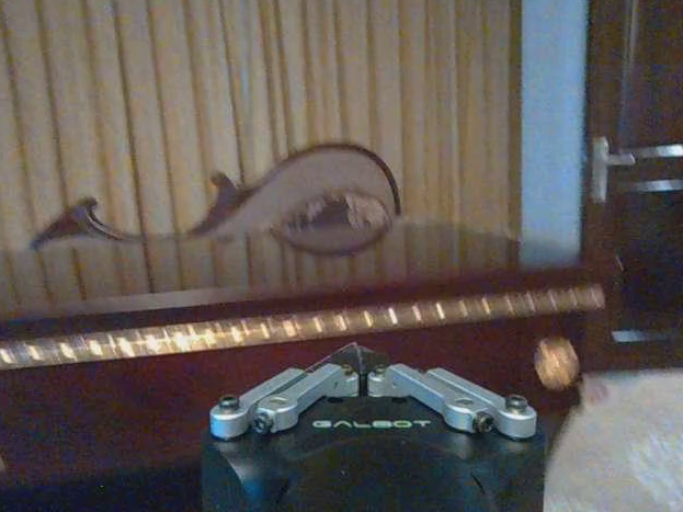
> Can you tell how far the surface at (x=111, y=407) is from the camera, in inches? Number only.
13.8
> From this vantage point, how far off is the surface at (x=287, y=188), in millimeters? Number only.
1894
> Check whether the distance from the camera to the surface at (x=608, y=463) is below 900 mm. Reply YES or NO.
NO
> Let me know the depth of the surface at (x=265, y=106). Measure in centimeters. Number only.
235.9
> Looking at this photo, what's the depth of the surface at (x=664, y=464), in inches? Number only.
51.4
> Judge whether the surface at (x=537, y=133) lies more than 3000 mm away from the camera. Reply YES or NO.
NO
